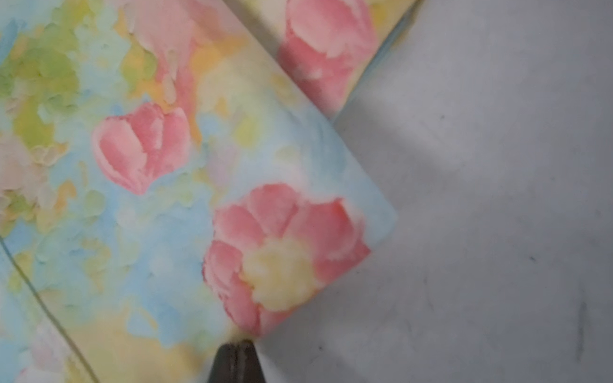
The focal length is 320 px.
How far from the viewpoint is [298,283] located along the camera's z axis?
8.8cm

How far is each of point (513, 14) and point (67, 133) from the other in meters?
0.147

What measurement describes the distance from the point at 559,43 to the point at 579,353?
78 millimetres

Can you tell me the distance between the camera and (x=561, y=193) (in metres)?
0.103

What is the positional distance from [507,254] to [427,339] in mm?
32

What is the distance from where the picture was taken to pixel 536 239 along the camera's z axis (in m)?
0.103

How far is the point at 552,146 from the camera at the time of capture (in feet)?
0.340

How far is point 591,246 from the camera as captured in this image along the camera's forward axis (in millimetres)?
102

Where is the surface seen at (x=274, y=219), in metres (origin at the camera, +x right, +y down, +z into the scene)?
(-0.009, 0.007, 0.088)

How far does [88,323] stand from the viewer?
0.301 ft

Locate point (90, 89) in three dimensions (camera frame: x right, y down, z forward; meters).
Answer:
(-0.078, -0.035, 0.100)

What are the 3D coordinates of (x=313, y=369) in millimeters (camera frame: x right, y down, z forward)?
(1, 53, 107)

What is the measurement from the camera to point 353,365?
4.17 inches

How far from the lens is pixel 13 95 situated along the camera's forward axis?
0.102 meters

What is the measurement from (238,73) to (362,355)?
3.46 inches

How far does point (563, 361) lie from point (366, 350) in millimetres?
48

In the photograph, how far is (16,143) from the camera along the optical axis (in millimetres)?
99

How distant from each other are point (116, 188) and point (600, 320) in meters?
0.140
